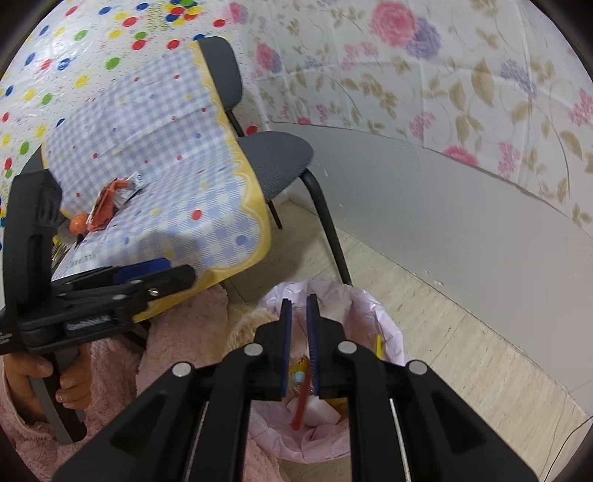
So how far away from us is point (366, 149) in this picture (m)? Number only.
Answer:
0.531
the depth at the red wrapper at pixel (108, 204) (m)? Number only.
Answer:
0.339
What's the distance from my viewpoint to point (256, 251) (m)? Number only.
Answer:
0.322
Depth estimate for point (480, 248), please. [m] Number only.
Answer:
0.388
Of point (133, 251) and the pale floor at pixel (445, 326), which one is farther from the camera?
Answer:
pale floor at pixel (445, 326)
From where the camera stands, is point (172, 210) or point (482, 286) closer?
Answer:
point (172, 210)
